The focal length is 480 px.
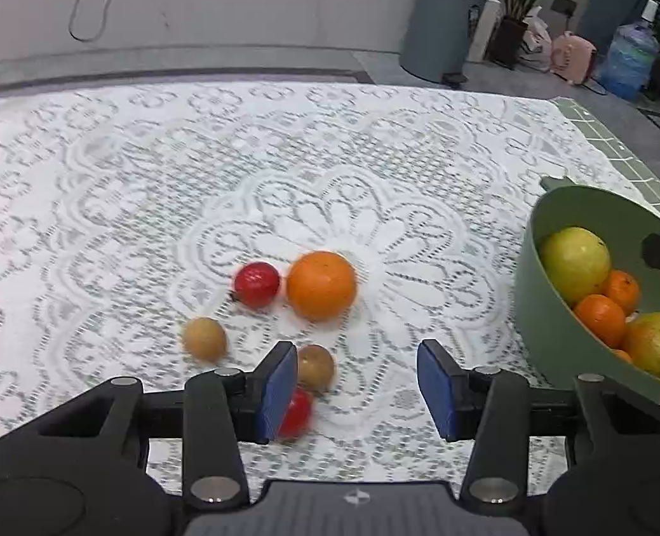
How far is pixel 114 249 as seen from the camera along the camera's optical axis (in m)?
0.333

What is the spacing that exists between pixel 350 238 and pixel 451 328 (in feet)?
0.358

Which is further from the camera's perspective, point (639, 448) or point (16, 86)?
point (16, 86)

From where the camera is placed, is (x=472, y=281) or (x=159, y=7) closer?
(x=472, y=281)

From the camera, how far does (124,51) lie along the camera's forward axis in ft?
4.773

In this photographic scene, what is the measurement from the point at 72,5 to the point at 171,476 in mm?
1644

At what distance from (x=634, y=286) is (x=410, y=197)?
0.730ft

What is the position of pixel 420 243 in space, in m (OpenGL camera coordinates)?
(0.075, 0.020, -0.393)

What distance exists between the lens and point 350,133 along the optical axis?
0.494m

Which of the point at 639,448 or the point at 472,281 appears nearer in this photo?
the point at 639,448

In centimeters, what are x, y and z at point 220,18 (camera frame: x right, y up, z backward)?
(-39.8, 87.2, -148.3)

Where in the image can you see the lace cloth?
(36, 195)

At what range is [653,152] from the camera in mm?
1702

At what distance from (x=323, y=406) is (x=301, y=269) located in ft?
0.289

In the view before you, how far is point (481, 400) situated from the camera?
0.335ft

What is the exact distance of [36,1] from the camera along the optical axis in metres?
1.201

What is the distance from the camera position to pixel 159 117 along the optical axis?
46.2cm

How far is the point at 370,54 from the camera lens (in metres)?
1.735
